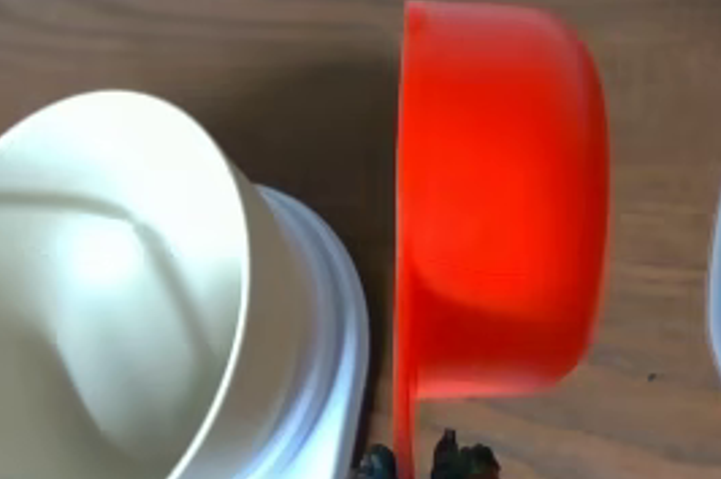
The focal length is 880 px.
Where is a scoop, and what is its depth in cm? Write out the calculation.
Location: (502, 125)
Edges: (498, 392), (504, 5)
Apparent size = √((504 - 498)² + (392 - 5)²) = 387 px
True size ≈ 4.6 cm
Depth = focal length · true size / apparent size = 880 · 4.6 / 387 = 10.5 cm
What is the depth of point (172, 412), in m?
0.35
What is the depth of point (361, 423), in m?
0.35
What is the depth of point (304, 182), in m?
0.40
